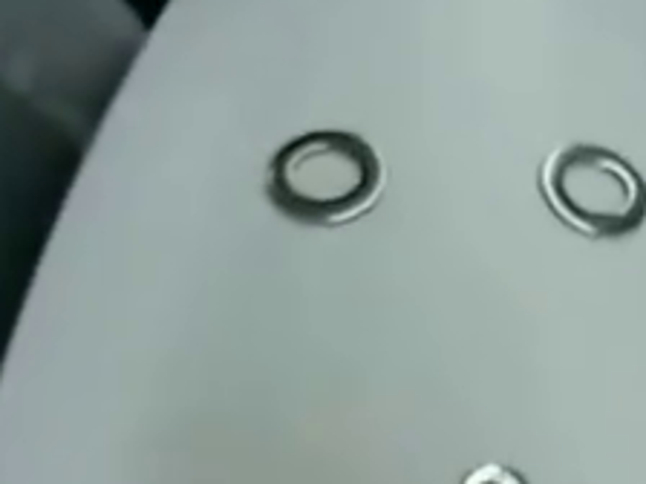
Is the small washer at (344, 205)'s width under 0.8 in? True or false? False.
distance from camera to the small washer at (344, 205) in inches? Roughly is fine. Digits only. 7
